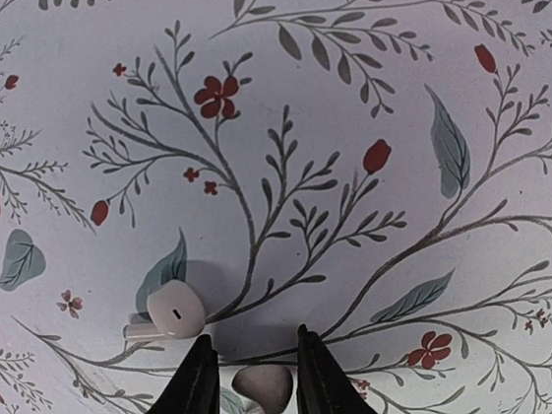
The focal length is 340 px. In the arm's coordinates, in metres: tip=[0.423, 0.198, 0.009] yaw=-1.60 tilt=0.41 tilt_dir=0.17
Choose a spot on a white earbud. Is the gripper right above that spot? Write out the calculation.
White earbud: pixel (263, 386)
Going straight down, the gripper lands at: (256, 344)
Offset right in the image ≈ 0.001 m
Offset up in the image ≈ -0.013 m
Image right, in the arm's axes = (cos(yaw), sin(yaw)) = (cos(-1.60), sin(-1.60)) = (-0.029, -1.000)
Image up, in the arm's axes = (-sin(yaw), cos(yaw)) = (1.000, -0.029)
Move = offset right · image right + offset up · image up = 0.001 · (-0.029, -1.000) + (-0.013) · (1.000, -0.029) = (-0.013, -0.001) m
Goal = tip + move = (0.423, 0.198) + (-0.013, -0.001) = (0.410, 0.197) m
Distance to move = √((-0.013)² + (-0.001)²) = 0.013 m
Lined up (within 0.02 m)? 0.013 < 0.02, so yes
